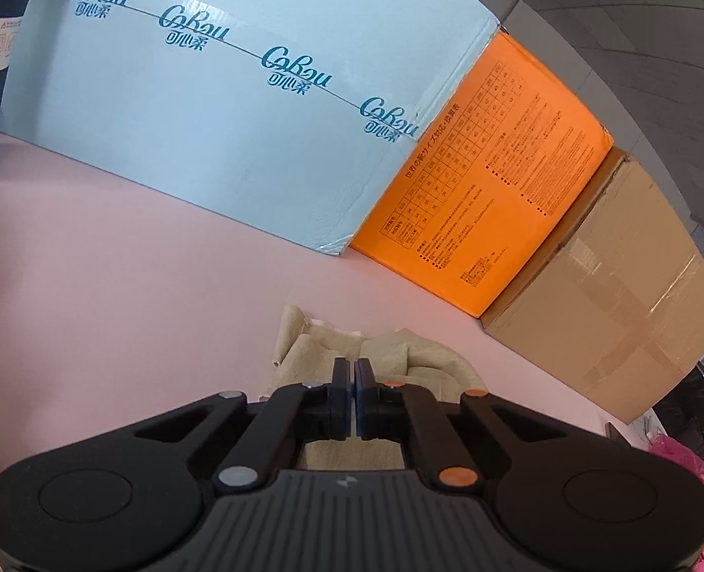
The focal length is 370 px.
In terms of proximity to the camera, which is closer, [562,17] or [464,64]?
[464,64]

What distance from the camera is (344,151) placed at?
30.4 cm

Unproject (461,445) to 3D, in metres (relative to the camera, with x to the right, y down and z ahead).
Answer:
(0.022, 0.033, 0.070)

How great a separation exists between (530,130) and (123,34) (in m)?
0.391

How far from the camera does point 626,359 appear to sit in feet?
1.428

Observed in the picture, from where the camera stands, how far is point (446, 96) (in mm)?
288

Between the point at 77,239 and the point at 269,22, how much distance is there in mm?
204

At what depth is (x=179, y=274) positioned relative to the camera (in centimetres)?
23.3

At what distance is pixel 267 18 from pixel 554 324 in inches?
17.52

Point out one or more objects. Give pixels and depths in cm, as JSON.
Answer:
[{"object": "garment", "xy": [397, 352], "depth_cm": 23.8}, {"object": "orange box", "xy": [492, 191], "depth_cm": 37.7}, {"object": "brown carton", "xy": [612, 312], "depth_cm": 39.8}, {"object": "light blue box", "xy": [221, 126], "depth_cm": 26.6}]

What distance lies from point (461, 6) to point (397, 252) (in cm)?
26.8

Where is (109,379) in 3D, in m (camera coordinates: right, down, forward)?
(-0.117, 0.046, 0.150)

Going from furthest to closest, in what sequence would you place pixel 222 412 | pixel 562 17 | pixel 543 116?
pixel 562 17 → pixel 543 116 → pixel 222 412

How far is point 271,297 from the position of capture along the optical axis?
271mm

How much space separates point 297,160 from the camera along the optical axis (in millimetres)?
300

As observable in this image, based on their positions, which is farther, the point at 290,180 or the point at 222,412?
the point at 290,180

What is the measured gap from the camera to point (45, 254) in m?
0.171

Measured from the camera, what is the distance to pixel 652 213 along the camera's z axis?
330 mm
